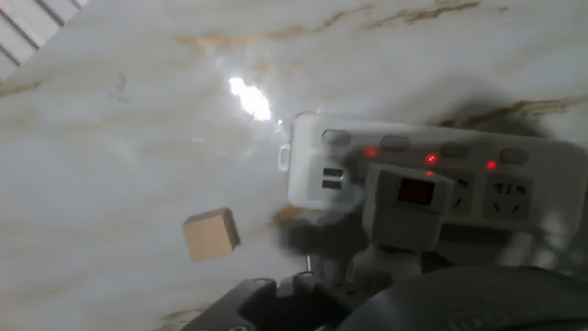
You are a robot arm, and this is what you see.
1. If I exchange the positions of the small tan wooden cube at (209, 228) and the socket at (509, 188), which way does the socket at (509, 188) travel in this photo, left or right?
left
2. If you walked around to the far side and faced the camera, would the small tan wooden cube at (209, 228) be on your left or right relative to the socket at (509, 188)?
right
